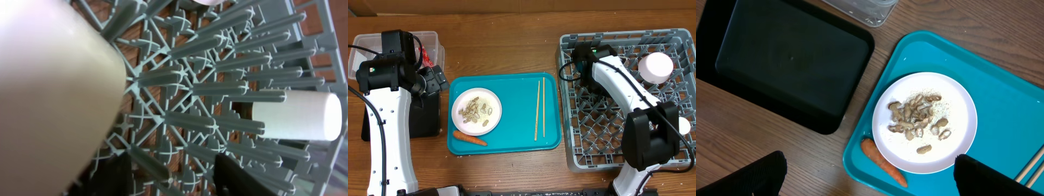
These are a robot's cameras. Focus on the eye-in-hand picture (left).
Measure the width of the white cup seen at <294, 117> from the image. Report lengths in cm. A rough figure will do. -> Maybe 6 cm.
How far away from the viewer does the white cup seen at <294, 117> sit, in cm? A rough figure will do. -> Close to 22 cm.
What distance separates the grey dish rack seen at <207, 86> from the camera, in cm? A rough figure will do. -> The grey dish rack seen at <207, 86> sits about 20 cm away.
